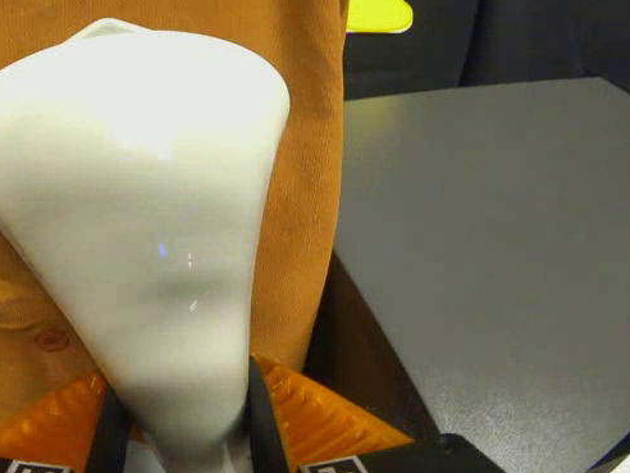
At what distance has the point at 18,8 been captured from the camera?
0.075 meters

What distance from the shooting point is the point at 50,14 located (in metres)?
0.082

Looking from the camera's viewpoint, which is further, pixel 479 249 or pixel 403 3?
pixel 403 3

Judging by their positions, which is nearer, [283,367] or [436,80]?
[283,367]

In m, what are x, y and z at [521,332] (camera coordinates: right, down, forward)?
(0.097, 0.051, 0.170)

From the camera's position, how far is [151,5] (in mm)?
94

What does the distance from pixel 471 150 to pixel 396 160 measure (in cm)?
6.1

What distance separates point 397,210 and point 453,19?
30.59 inches

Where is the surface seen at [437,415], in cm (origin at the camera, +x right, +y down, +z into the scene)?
(5.1, 7.6, 14.1)

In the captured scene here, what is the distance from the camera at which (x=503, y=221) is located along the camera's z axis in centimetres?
21.9

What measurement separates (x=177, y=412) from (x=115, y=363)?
0.083 ft

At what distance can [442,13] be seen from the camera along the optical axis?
0.722m

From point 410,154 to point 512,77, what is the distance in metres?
0.806

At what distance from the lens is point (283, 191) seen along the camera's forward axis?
14.9cm

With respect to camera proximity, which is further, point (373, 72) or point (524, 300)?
point (373, 72)

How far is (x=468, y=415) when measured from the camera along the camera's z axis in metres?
0.141

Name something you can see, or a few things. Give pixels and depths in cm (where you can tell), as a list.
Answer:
- grey counter (537, 260): 20.1 cm
- white garment steamer (127, 222)

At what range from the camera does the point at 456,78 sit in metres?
0.886
